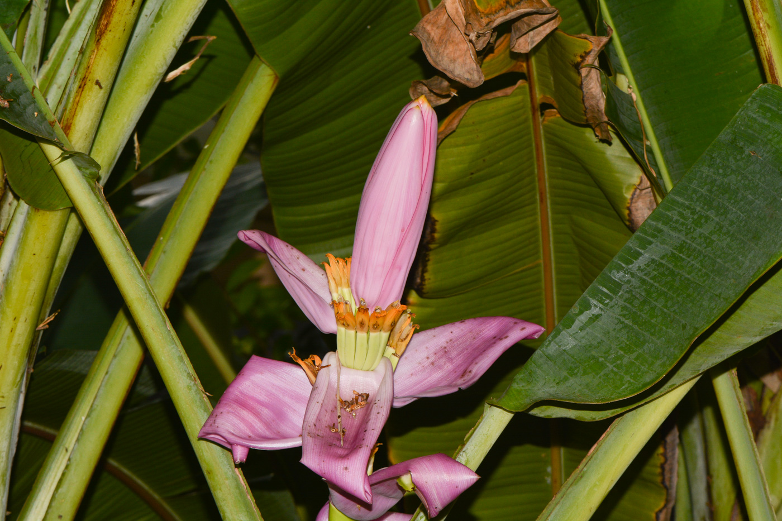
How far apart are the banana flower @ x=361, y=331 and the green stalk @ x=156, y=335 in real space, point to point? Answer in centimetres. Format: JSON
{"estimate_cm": 12}
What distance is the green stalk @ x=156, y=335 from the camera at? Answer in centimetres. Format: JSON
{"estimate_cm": 42}
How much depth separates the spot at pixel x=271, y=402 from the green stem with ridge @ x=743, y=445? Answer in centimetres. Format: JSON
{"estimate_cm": 7}
